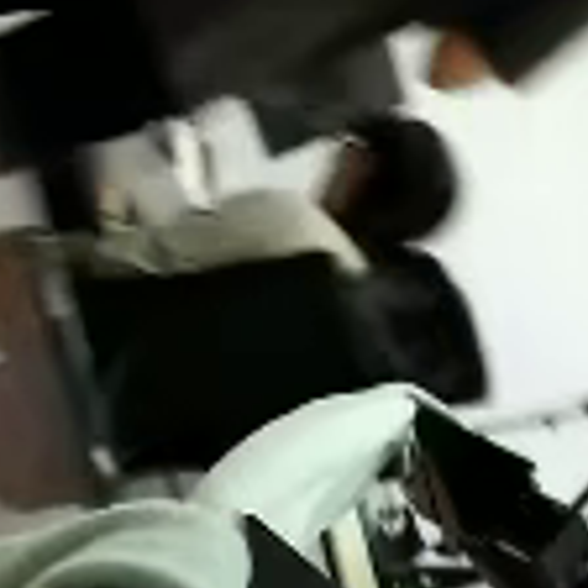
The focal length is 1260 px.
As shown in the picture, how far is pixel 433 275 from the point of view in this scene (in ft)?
6.25

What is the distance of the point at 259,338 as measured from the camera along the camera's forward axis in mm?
1711

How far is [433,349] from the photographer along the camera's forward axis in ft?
6.17

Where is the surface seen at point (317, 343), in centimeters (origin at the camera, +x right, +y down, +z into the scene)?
(3.2, 6.8, 171.8)

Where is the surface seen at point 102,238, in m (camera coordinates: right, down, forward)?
(-0.284, -0.082, 1.865)

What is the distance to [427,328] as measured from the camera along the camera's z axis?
188.2 cm

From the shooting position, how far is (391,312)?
73.98 inches

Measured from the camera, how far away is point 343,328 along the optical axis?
1719 mm

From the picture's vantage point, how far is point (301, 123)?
2857mm

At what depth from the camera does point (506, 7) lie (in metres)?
1.60

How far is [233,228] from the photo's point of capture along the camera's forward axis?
5.805 ft

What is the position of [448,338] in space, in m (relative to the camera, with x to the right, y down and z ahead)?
(0.229, 0.067, 1.885)
